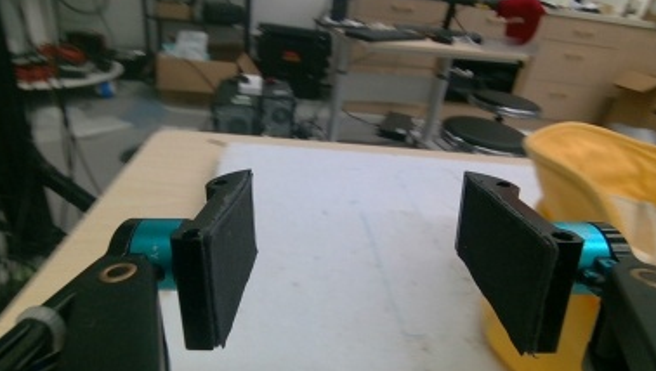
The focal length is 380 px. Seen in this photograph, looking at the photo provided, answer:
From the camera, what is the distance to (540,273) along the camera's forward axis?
0.07 meters

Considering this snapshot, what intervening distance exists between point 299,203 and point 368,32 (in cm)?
132.9

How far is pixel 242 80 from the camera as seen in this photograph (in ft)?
5.32

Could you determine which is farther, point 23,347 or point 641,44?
point 641,44

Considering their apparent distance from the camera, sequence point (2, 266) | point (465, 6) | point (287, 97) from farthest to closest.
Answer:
point (465, 6), point (287, 97), point (2, 266)

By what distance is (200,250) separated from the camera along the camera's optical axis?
0.226ft

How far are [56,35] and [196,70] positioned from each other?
103.4cm

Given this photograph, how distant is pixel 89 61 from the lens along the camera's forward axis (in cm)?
230.4

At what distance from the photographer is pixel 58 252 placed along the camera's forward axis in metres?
0.26

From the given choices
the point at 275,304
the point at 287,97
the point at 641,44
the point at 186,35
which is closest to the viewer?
the point at 275,304

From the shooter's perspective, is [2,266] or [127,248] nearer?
[127,248]

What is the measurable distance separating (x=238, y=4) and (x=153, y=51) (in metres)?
0.73

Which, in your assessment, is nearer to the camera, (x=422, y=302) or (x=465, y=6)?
(x=422, y=302)

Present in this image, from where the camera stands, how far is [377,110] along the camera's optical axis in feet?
8.75

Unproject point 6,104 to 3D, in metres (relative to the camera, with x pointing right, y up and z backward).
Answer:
(-0.765, 0.192, -0.872)

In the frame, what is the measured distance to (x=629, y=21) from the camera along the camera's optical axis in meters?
2.62

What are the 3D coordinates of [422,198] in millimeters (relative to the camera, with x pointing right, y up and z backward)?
(91, -12, -365)

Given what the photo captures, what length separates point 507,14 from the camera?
1.64m

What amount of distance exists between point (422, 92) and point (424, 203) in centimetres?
186.4

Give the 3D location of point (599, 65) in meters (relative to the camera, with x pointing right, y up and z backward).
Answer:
(1.964, 0.873, -2.725)

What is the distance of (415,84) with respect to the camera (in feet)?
6.74

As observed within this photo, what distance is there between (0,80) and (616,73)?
351.0 cm

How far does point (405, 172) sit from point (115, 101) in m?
2.45
